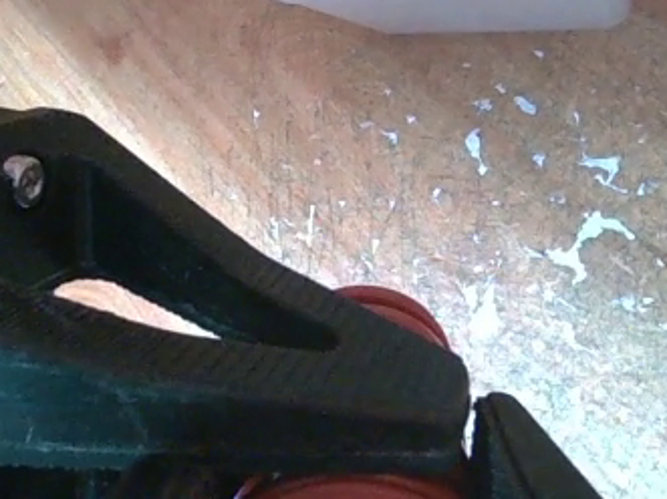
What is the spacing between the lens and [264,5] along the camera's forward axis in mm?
322

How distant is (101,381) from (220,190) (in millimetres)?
261

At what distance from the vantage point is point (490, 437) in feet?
0.271

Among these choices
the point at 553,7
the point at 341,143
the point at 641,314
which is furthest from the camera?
the point at 341,143

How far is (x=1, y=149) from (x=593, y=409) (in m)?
0.212

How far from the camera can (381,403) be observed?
0.080 metres

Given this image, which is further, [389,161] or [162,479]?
[389,161]

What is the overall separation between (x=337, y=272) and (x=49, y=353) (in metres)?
0.232

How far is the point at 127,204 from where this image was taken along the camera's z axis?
11.0cm

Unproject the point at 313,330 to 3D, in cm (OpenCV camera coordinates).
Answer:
(-0.2, 1.0, 9.5)

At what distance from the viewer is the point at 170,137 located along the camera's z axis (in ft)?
1.129

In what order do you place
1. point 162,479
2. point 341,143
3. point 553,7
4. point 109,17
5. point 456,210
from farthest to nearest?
point 109,17
point 341,143
point 456,210
point 553,7
point 162,479

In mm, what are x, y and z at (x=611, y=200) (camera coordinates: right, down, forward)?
(92, -16, 255)

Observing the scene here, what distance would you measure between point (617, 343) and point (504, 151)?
0.242 ft

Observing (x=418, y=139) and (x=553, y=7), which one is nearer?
(x=553, y=7)

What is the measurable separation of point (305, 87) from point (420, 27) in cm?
5.8

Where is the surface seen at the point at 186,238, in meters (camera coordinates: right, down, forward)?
(-0.020, -0.002, 0.106)

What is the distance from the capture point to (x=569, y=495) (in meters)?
0.069

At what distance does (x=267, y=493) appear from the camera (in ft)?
0.262

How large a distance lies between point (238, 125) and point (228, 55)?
32mm

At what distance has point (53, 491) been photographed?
12.2 cm

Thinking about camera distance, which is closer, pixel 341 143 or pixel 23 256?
pixel 23 256

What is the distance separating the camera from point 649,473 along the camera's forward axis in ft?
0.820
